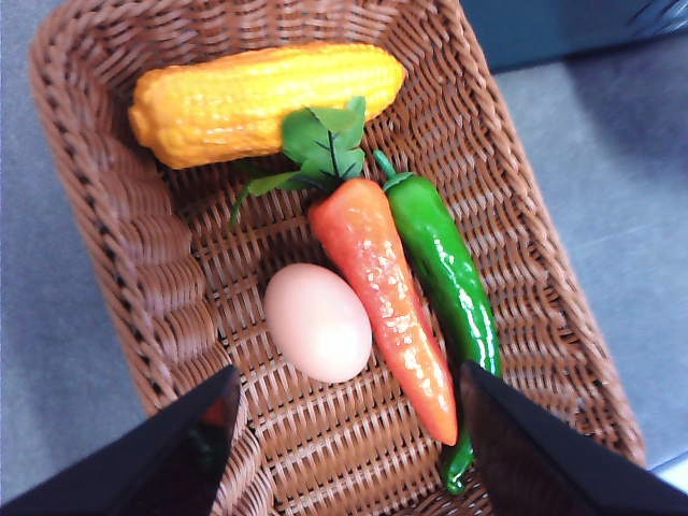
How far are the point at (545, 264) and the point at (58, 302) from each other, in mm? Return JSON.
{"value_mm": 236}

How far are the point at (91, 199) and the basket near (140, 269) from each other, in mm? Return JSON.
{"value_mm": 32}

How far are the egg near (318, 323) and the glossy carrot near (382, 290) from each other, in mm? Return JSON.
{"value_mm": 36}

